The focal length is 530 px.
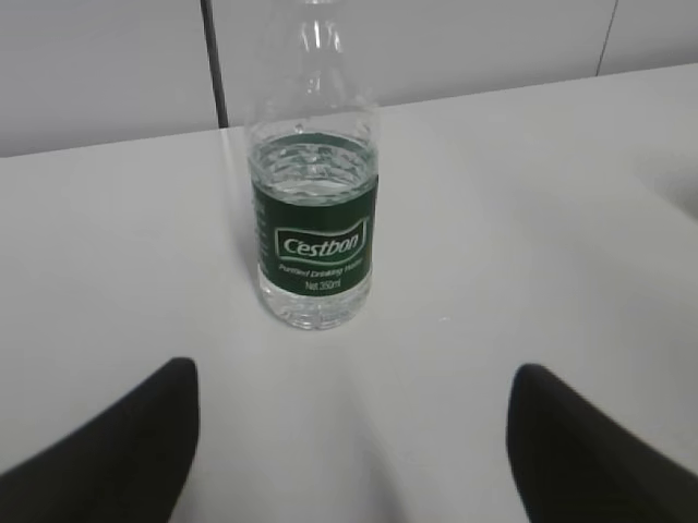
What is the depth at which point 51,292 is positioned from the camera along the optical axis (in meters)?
0.292

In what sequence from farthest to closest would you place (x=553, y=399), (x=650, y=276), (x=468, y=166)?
(x=468, y=166) > (x=650, y=276) > (x=553, y=399)

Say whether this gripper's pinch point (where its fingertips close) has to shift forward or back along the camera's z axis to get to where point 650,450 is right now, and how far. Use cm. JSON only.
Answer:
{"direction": "back", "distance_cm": 3.6}

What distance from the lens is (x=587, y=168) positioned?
15.92 inches

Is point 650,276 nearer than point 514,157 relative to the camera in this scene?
Yes

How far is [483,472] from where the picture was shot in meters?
0.212

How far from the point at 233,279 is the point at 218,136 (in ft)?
0.599

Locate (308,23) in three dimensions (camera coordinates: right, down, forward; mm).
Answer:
(-34, -182, 444)

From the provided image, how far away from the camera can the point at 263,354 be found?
0.849 ft

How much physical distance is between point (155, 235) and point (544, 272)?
235 millimetres

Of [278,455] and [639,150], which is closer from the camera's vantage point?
[278,455]

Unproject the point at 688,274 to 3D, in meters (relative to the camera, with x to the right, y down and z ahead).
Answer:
(0.193, 0.017, 0.308)

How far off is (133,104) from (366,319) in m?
0.280

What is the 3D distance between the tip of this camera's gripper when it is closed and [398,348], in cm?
14.6

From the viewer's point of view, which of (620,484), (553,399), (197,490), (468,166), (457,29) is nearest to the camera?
(620,484)

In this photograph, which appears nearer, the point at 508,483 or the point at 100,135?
the point at 508,483

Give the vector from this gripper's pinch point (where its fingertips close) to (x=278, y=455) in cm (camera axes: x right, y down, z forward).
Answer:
(-3.1, 5.4, 9.7)

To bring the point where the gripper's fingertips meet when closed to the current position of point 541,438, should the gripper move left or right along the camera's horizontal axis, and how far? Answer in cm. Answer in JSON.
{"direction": "right", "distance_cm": 3.4}

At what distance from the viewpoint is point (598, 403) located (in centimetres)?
23.8

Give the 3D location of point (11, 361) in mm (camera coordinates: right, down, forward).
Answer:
(-159, 55, 255)

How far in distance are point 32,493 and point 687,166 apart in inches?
18.05

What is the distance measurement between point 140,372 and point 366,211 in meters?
0.129

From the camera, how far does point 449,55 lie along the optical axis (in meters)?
0.507

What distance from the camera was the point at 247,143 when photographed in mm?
434

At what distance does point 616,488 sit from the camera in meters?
0.076

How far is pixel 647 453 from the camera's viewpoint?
0.272 feet

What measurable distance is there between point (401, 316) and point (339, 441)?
0.079 metres
